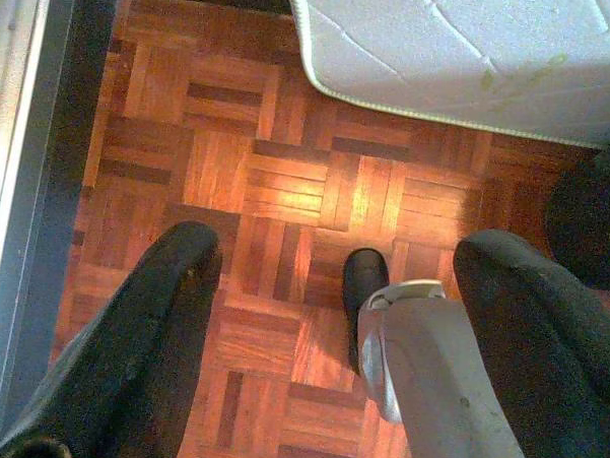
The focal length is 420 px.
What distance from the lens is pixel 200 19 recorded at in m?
0.661

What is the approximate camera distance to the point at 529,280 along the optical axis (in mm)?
74

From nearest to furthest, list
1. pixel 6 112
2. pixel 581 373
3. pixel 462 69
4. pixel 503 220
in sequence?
1. pixel 581 373
2. pixel 462 69
3. pixel 6 112
4. pixel 503 220

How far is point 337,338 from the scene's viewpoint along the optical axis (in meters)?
0.647

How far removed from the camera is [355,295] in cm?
60.4

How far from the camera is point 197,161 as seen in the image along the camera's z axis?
2.178ft

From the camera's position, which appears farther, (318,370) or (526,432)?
(318,370)

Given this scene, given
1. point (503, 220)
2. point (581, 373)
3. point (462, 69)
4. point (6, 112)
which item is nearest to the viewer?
point (581, 373)

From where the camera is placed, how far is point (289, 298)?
653 mm

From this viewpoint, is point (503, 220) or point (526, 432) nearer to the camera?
point (526, 432)

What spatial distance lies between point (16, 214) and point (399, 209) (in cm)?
54.6

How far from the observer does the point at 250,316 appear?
65.7 centimetres

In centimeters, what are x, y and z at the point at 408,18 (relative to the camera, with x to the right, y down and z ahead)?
(9.3, -18.9, 36.9)

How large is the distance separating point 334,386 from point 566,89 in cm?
50.6

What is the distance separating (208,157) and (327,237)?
22.7cm

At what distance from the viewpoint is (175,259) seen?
8.0 cm

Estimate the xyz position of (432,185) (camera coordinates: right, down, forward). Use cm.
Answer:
(20.0, -6.9, 64.6)

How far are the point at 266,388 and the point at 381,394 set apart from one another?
34.3 centimetres

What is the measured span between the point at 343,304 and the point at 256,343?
151 mm

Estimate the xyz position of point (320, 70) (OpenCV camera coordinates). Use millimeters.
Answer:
(19, -201, 524)

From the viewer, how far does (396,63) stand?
46.0 cm

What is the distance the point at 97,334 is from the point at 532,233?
2.272 feet

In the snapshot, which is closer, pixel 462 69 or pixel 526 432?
pixel 526 432
